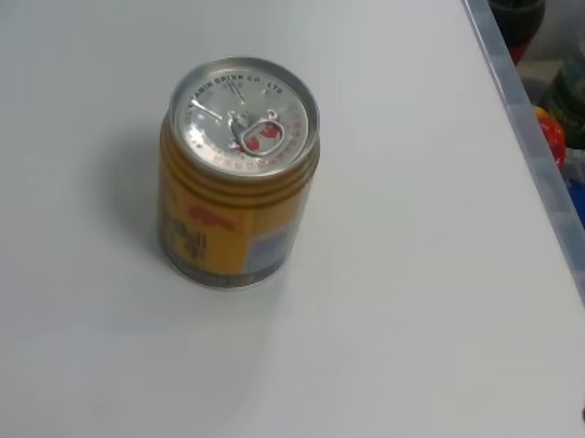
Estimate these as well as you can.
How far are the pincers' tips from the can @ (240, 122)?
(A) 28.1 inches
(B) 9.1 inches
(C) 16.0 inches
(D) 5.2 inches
B

